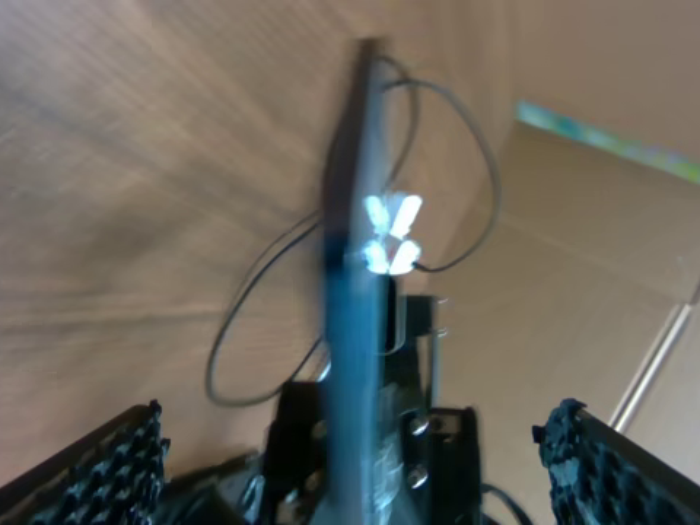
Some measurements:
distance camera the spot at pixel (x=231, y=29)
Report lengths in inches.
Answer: 11.9 in.
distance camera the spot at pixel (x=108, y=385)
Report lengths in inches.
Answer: 14.1 in.
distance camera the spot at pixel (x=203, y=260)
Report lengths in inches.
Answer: 15.1 in.
